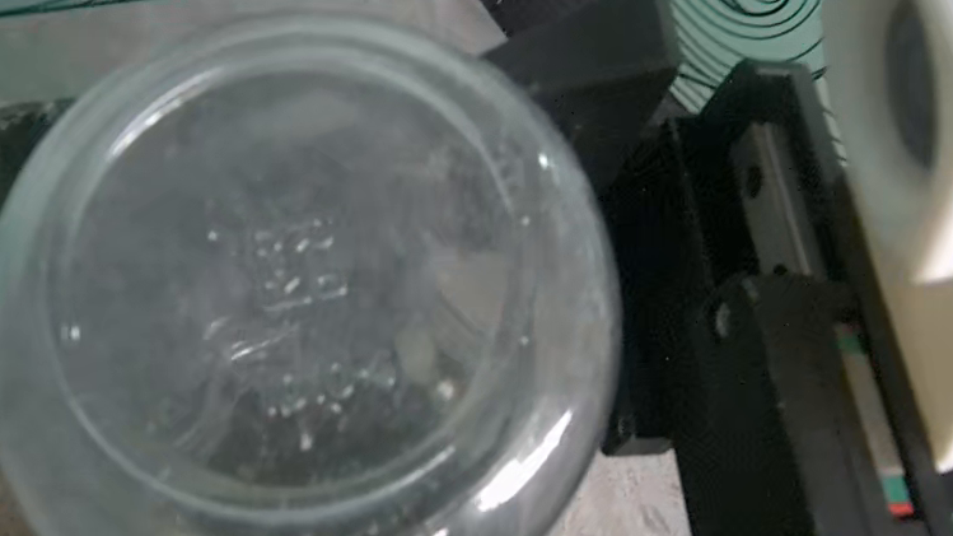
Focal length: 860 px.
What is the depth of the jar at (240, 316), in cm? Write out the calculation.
Physical size ≈ 8.0 cm
Opposite edges: (0, 218), (590, 460)
Apparent size = √((590 - 0)² + (460 - 218)²) = 638 px
Depth = focal length × physical size / apparent size = 860 × 8.0 / 638 = 10.8 cm
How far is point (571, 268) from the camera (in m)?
0.11
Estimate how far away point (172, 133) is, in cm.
11.0
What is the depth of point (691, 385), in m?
0.15
